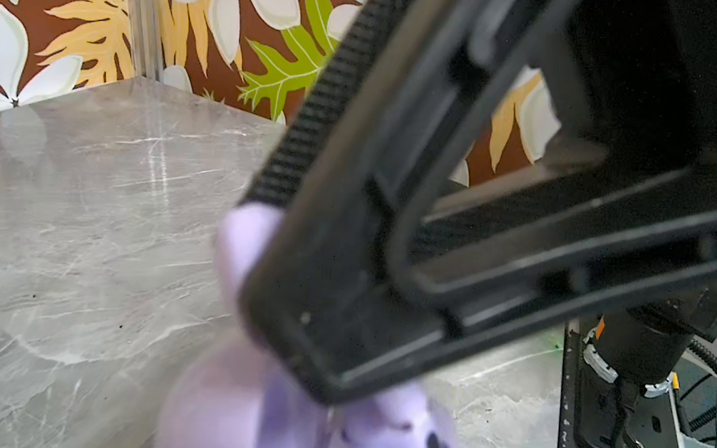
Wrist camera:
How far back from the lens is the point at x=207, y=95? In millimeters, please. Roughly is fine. 859
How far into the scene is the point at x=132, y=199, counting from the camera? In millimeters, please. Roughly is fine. 512
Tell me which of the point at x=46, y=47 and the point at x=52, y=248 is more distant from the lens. point at x=46, y=47
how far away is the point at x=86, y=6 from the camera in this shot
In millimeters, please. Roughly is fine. 744
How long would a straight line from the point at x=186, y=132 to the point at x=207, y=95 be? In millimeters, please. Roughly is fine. 213
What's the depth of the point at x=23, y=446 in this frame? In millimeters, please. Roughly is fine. 282
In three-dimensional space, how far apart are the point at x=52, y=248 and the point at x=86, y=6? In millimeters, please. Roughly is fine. 464
